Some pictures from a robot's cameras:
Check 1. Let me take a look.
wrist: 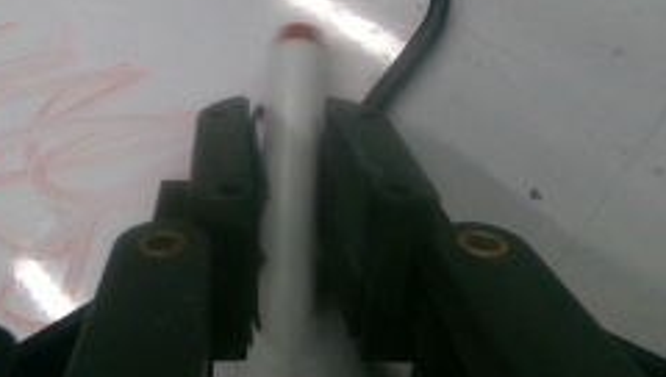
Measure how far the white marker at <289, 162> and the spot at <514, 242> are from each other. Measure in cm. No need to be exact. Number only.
4
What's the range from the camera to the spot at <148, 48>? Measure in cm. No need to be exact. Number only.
13
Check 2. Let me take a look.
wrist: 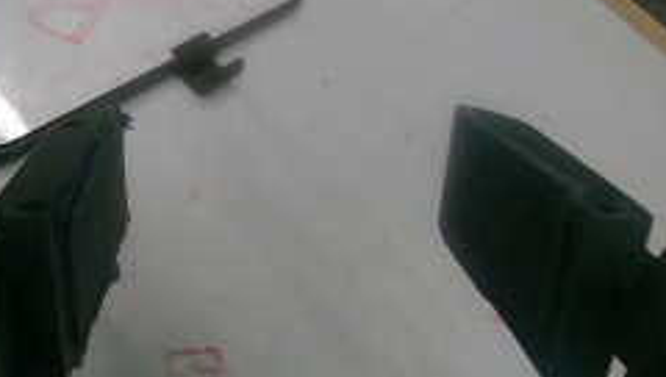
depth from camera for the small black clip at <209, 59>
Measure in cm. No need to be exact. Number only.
19
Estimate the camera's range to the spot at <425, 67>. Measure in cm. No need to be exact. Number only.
26
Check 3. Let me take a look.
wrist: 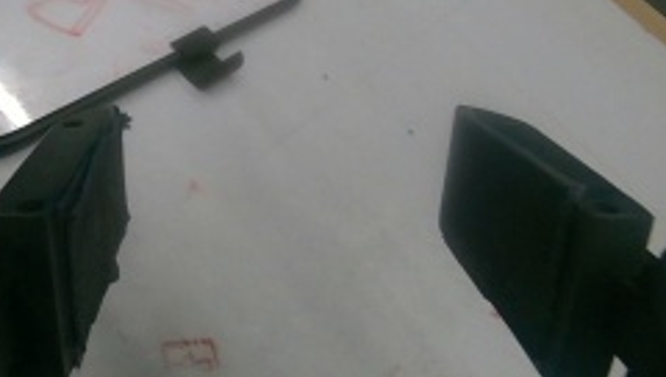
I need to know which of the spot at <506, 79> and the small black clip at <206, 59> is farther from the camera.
spot at <506, 79>
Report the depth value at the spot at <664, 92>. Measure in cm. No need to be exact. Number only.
34
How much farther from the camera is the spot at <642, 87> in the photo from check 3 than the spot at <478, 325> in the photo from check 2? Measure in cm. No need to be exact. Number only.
14
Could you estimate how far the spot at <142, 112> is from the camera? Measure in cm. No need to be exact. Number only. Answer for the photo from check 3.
17
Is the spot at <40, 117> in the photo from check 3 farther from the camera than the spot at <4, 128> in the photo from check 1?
Yes
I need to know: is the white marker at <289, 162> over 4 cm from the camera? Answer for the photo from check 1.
Yes
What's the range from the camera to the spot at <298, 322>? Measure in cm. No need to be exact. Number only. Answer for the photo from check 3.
16
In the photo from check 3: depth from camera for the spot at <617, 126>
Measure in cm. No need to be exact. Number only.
30
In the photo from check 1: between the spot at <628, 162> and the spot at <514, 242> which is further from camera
spot at <628, 162>
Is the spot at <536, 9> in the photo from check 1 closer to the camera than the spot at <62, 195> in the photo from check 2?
No
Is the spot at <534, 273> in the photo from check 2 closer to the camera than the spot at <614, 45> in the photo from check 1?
Yes
